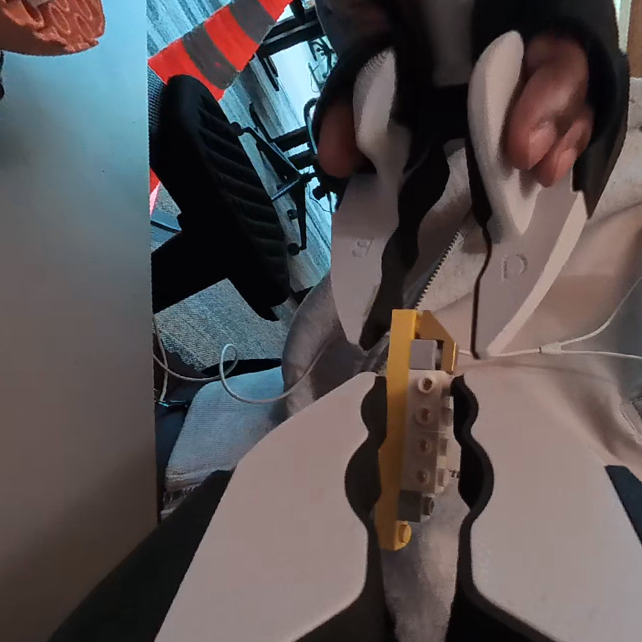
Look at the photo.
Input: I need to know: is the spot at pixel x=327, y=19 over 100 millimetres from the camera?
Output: Yes.
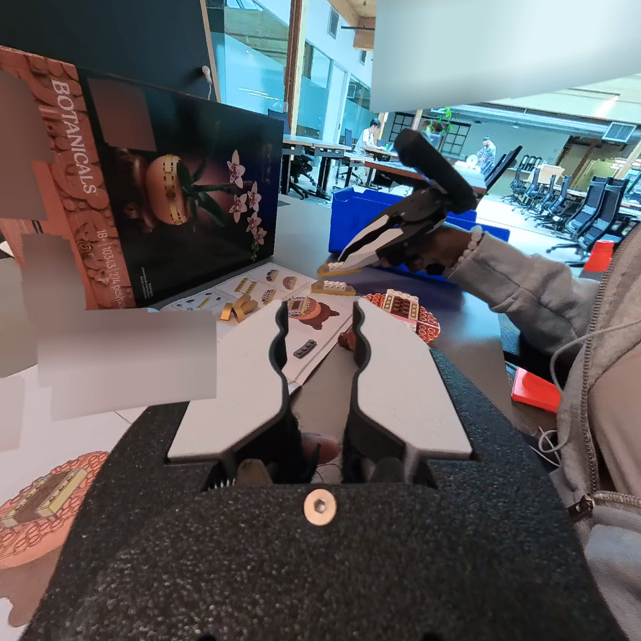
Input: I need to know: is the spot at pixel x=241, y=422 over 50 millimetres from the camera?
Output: Yes.
